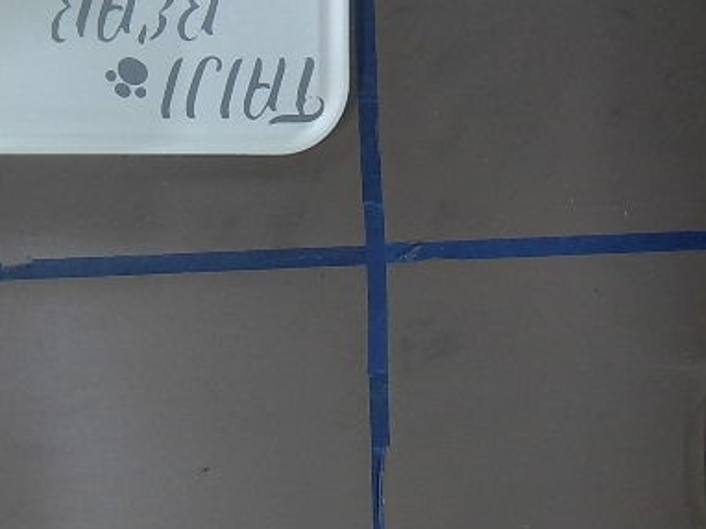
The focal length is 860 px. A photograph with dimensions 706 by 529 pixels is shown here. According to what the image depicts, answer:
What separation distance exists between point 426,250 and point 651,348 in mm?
129

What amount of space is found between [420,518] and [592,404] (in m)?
0.109

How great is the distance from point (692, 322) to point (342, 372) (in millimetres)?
183

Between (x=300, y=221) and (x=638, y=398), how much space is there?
19.9cm

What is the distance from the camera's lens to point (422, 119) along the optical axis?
0.437 meters

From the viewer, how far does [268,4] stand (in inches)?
16.90

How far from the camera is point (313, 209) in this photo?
1.438ft

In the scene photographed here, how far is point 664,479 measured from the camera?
1.484ft

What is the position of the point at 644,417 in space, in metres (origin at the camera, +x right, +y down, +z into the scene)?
(0.153, 0.080, 0.450)

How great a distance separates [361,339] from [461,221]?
0.079 metres

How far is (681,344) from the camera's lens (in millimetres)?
448

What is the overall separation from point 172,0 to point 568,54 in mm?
197

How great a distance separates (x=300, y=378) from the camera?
1.455ft

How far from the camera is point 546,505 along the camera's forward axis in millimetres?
452

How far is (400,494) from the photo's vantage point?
0.449m

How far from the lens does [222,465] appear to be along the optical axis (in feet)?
1.458

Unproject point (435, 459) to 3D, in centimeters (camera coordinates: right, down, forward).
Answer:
(4.3, 10.3, 44.8)

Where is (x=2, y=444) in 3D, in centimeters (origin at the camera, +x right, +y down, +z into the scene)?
(-18.1, 9.3, 43.7)
